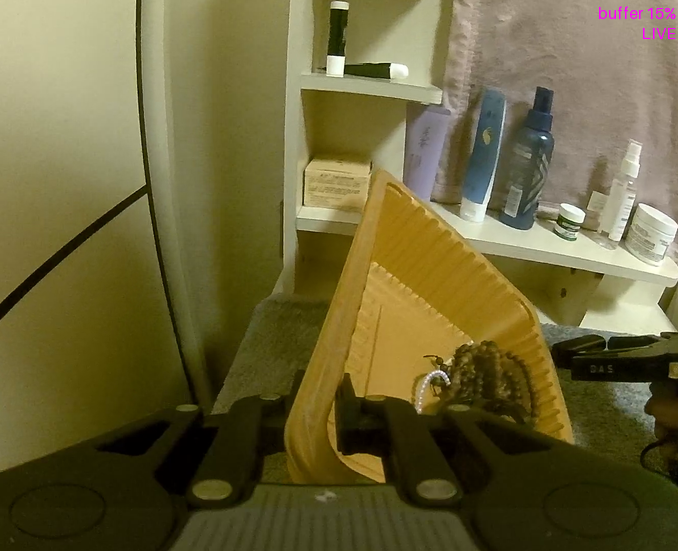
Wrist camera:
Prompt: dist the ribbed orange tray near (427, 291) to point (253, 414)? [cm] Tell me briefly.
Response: Somewhere around 27.0 cm.

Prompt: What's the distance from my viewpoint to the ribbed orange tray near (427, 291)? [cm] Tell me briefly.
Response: About 34.0 cm from the camera.

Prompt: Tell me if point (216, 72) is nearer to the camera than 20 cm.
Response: Nope.

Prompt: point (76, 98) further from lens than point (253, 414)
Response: Yep.

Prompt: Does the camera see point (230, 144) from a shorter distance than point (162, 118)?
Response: Nope.

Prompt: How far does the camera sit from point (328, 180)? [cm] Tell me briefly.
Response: 35.6 cm, roughly.

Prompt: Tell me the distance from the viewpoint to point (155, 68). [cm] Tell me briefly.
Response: About 32.6 cm from the camera.

